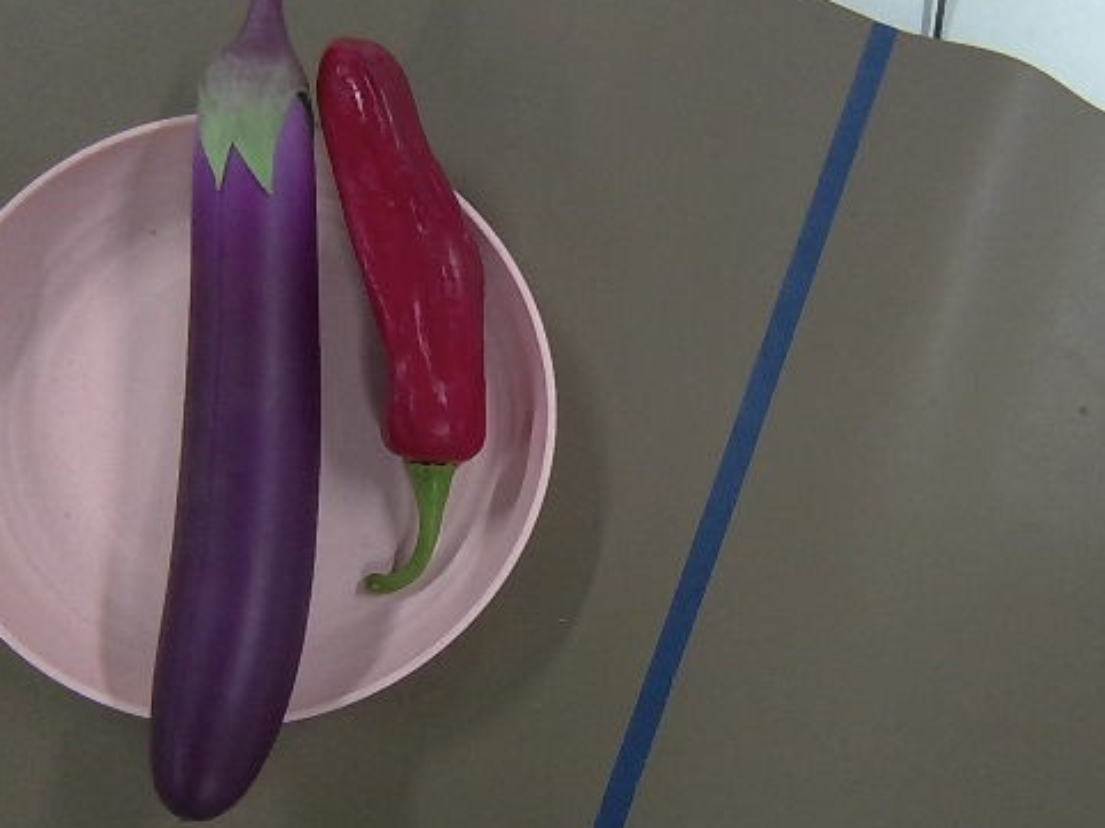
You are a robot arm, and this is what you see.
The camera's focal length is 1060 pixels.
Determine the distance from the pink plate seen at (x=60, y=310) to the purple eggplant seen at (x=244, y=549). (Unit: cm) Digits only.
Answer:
12.1
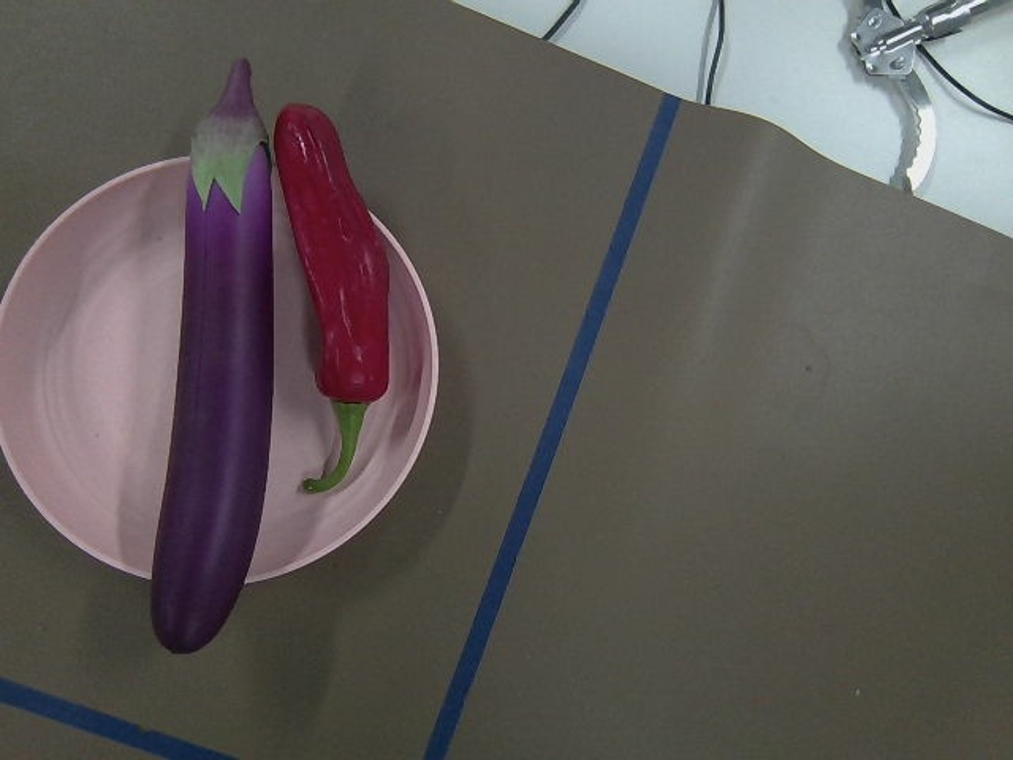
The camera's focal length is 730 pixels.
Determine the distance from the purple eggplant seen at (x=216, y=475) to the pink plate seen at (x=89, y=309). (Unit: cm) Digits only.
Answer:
12.0
